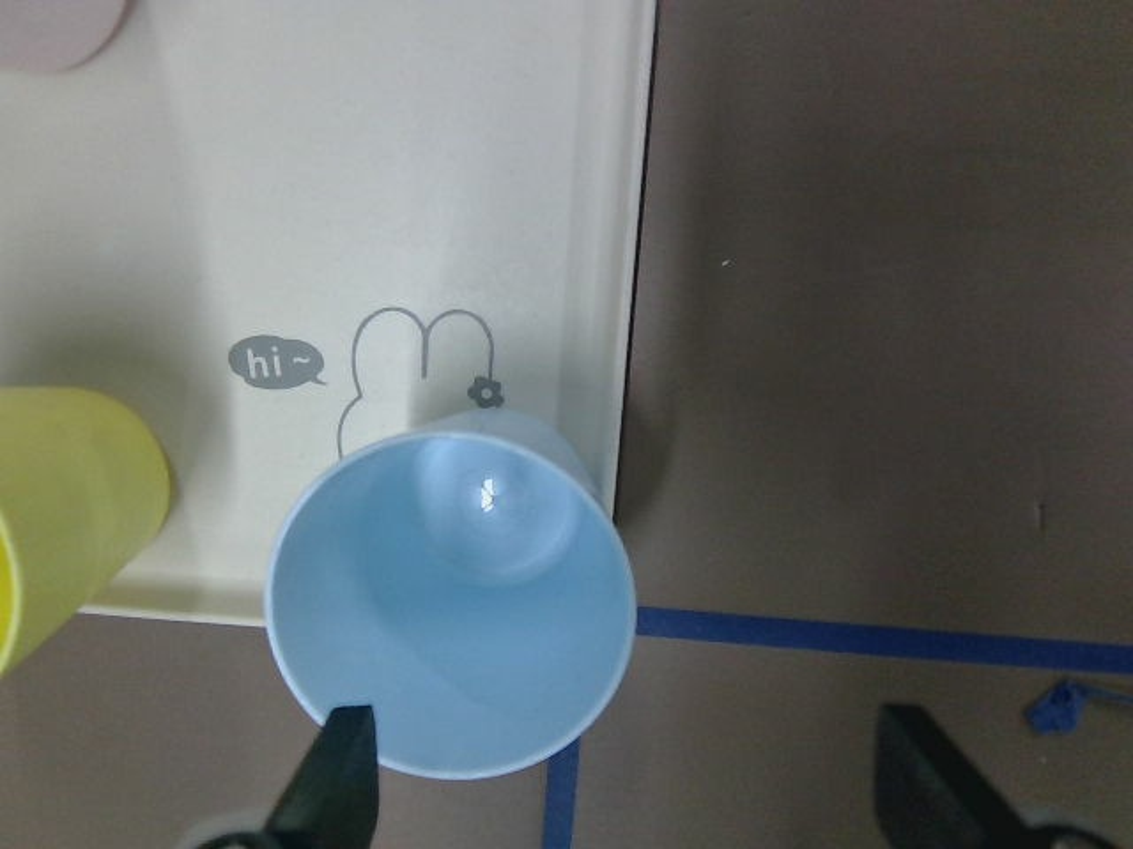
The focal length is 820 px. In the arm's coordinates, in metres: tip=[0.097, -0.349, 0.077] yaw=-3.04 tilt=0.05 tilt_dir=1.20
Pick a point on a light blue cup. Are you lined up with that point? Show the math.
Light blue cup: at (450, 584)
Spot straight below the gripper: (632, 695)
Gap right in the picture ≈ -0.050 m
Gap up in the picture ≈ 0.000 m
Picture right, in the arm's axes = (cos(yaw), sin(yaw)) = (cos(-3.04), sin(-3.04)) = (-0.995, -0.101)
Picture up, in the arm's axes = (-sin(yaw), cos(yaw)) = (0.101, -0.995)
Move = gap right × picture right + gap up × picture up = -0.050 × (-0.995, -0.101) + 0.000 × (0.101, -0.995) = (0.050, 0.005) m
New position = tip + move = (0.097, -0.349) + (0.050, 0.005) = (0.147, -0.344) m
Distance to move = √(0.050² + 0.005²) = 0.050 m
Lined up (within 0.02 m)? 0.050 ≥ 0.02, so no
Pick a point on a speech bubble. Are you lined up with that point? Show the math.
Speech bubble: at (269, 361)
Spot straight below the gripper: (632, 695)
Gap right in the picture ≈ -0.103 m
Gap up in the picture ≈ 0.066 m
Picture right, in the arm's axes = (cos(yaw), sin(yaw)) = (cos(-3.04), sin(-3.04)) = (-0.995, -0.101)
Picture up, in the arm's axes = (-sin(yaw), cos(yaw)) = (0.101, -0.995)
Move = gap right × picture right + gap up × picture up = -0.103 × (-0.995, -0.101) + 0.066 × (0.101, -0.995) = (0.109, -0.055) m
New position = tip + move = (0.097, -0.349) + (0.109, -0.055) = (0.206, -0.404) m
Distance to move = √(0.109² + (-0.055)²) = 0.122 m
Lined up (within 0.02 m)? 0.122 ≥ 0.02, so no
